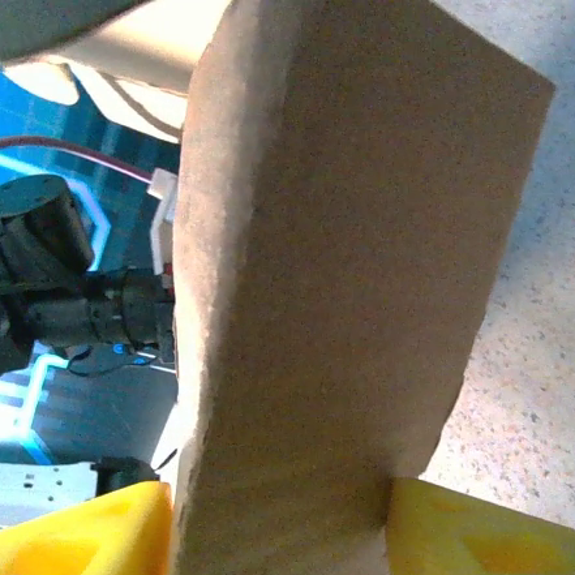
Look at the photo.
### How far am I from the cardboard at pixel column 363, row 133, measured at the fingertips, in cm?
It measures 6.6 cm.

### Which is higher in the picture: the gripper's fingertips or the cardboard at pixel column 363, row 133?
The cardboard at pixel column 363, row 133 is higher in the picture.

